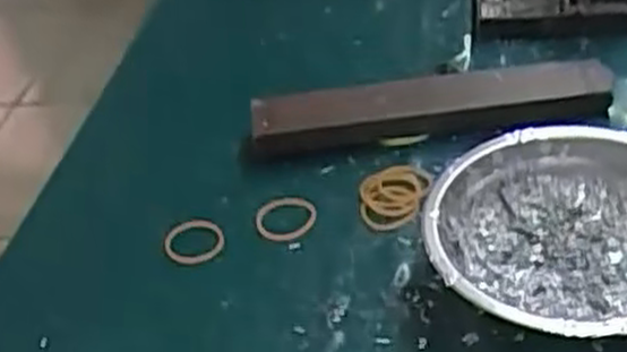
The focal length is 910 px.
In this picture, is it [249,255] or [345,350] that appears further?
[249,255]

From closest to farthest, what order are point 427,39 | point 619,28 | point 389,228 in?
point 389,228 → point 619,28 → point 427,39

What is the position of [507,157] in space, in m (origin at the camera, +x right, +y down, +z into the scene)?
(0.092, -0.009, 0.424)

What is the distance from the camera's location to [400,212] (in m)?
0.451

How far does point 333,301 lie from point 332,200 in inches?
2.96

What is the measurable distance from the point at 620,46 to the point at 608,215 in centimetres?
15.2

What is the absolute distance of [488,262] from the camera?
0.406 metres

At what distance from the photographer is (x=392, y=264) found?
427mm

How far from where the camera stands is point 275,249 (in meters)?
0.453

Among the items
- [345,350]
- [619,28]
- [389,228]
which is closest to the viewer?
[345,350]

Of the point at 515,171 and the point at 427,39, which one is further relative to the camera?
the point at 427,39

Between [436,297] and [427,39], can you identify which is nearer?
[436,297]

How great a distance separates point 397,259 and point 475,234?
4.0 centimetres

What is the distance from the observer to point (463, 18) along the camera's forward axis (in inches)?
23.00

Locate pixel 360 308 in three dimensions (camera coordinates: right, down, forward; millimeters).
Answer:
(21, 60, 409)

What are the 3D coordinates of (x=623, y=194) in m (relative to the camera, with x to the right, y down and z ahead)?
(0.146, 0.008, 0.418)

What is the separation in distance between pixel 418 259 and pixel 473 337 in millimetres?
54

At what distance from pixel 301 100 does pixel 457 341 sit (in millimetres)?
171

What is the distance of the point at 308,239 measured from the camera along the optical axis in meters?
0.452

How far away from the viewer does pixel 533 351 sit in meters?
0.381

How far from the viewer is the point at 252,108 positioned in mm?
506

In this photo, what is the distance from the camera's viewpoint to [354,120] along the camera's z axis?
0.486m

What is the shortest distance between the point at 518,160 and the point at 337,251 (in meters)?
0.098
